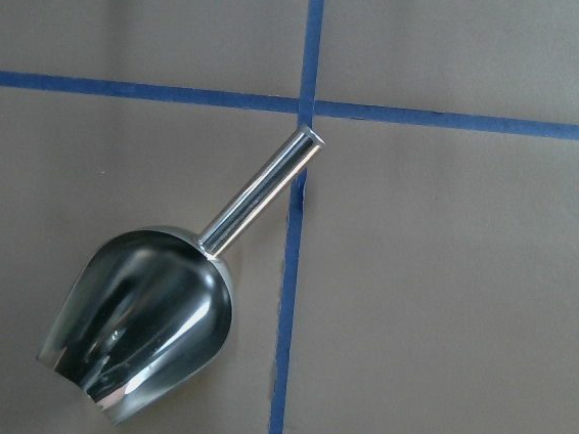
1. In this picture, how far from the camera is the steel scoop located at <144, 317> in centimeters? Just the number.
29.9
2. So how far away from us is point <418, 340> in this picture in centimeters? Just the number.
33.5
